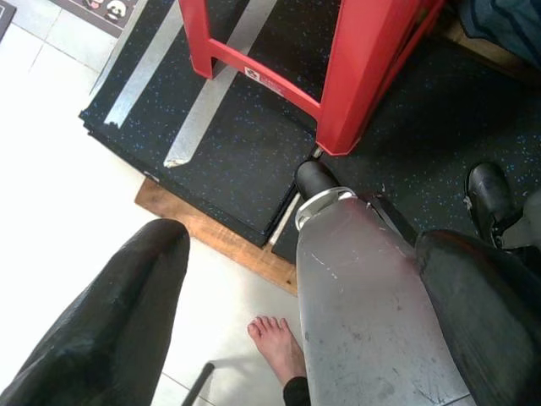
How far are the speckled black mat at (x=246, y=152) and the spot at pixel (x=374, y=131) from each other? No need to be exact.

9 in

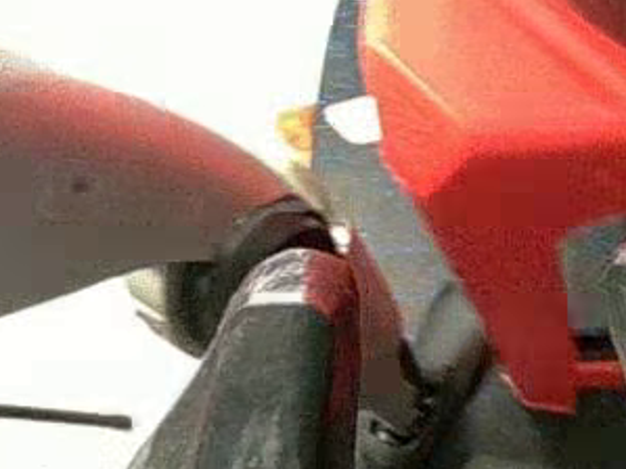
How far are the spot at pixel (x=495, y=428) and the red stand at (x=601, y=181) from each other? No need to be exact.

18 in

